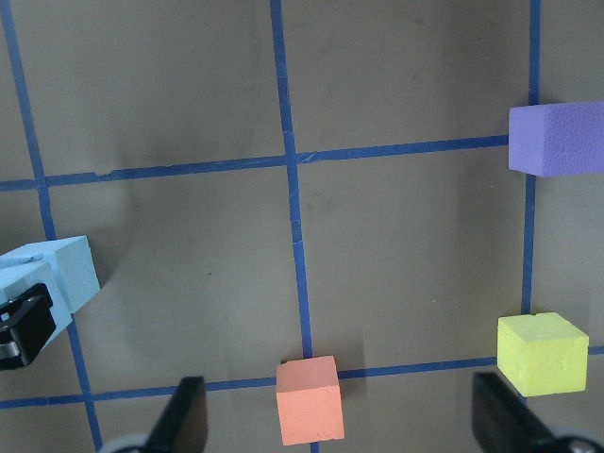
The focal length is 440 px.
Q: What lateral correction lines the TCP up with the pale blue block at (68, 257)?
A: Left 228 millimeters
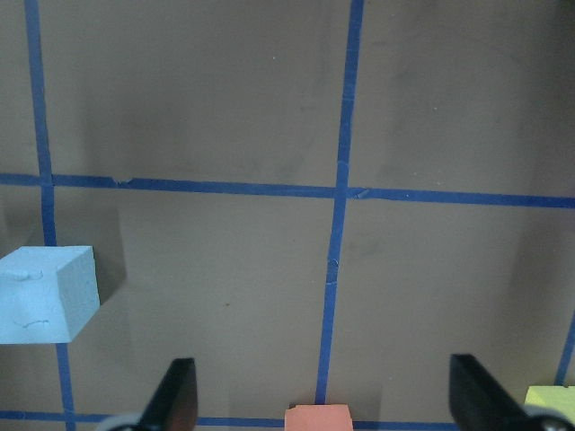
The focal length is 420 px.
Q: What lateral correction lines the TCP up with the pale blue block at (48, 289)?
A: Left 188 millimeters
